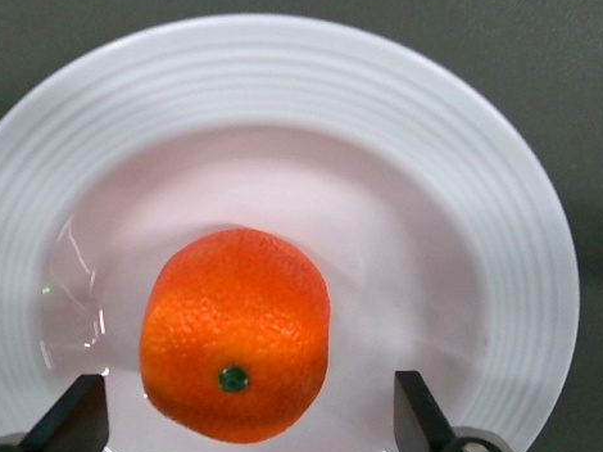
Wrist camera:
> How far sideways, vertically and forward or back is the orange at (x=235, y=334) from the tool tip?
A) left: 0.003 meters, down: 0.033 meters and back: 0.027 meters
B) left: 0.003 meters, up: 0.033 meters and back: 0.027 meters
B
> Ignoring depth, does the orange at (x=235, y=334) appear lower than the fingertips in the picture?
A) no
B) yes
A
